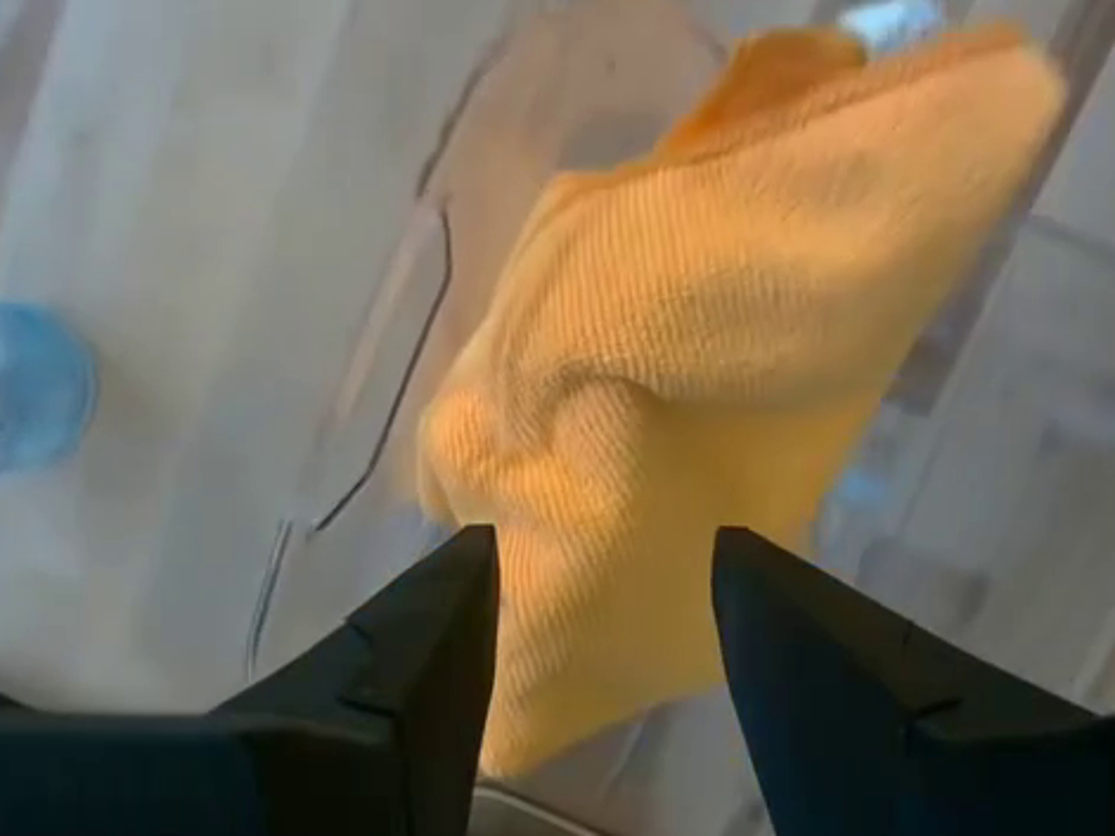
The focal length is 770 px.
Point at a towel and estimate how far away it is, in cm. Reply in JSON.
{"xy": [730, 356], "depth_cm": 16.1}
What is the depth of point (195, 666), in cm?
27.8
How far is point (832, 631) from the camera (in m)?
0.073
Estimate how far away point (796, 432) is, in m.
0.178
